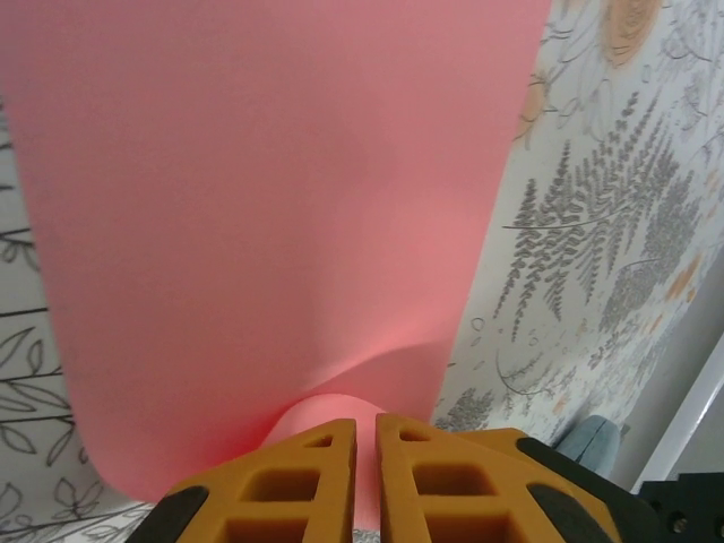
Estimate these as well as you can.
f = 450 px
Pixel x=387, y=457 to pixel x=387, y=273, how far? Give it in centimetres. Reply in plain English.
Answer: ~4.4 centimetres
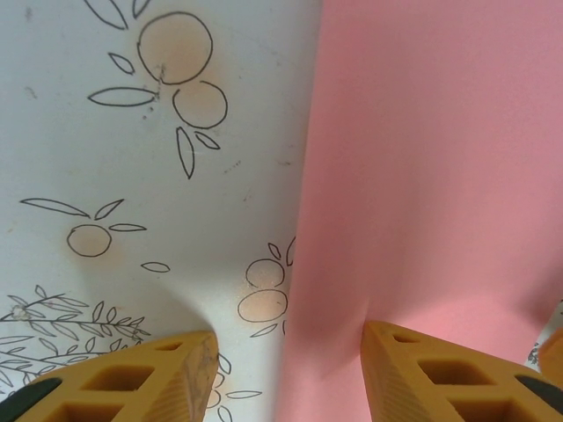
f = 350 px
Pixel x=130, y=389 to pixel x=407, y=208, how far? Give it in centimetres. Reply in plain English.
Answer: ~7.5 centimetres
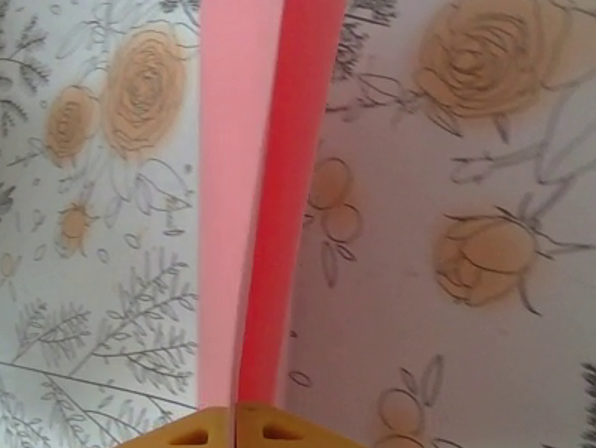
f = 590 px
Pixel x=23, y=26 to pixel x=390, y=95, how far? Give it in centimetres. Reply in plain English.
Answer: ~17.6 centimetres
